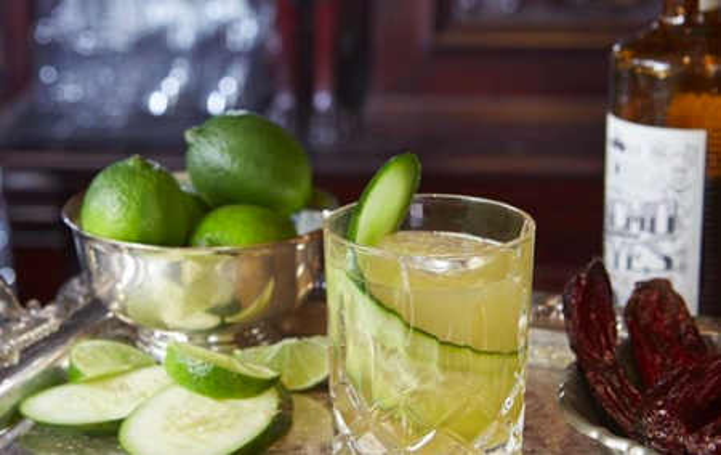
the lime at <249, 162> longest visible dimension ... 2.6 in
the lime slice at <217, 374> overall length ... 2.0 in
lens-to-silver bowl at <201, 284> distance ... 38.8 in
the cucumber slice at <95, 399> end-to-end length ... 2.7 in
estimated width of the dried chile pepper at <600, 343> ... 0.8 in
